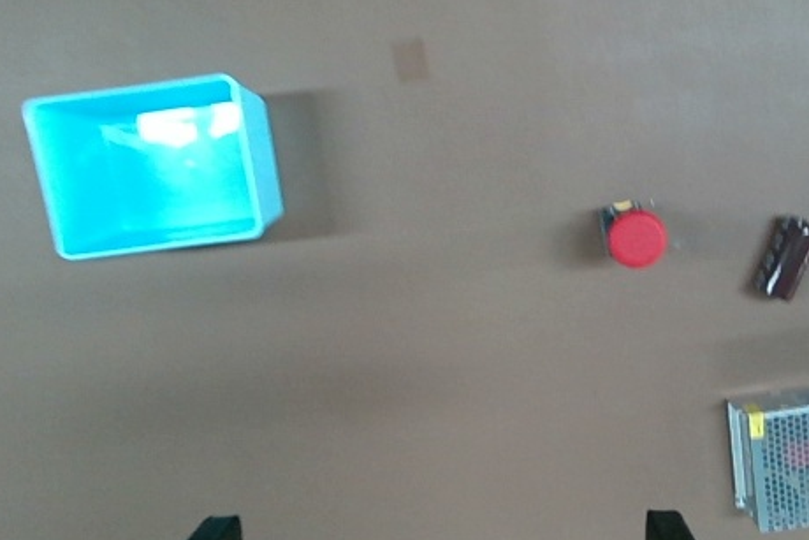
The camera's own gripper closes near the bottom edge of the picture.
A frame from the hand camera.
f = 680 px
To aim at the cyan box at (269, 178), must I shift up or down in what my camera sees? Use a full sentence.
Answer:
In the camera picture, the jaws need to travel toward the cyan box by going up.
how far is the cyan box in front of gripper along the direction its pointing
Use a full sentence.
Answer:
The cyan box lies ahead of the gripper tips, along the gripper axis, by 34 centimetres.
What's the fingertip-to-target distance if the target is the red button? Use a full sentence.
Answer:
Distance from the claw tips to the red button is estimated at 32 centimetres.
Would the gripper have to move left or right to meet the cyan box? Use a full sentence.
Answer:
With the gripper as reference, the cyan box sits to the left.
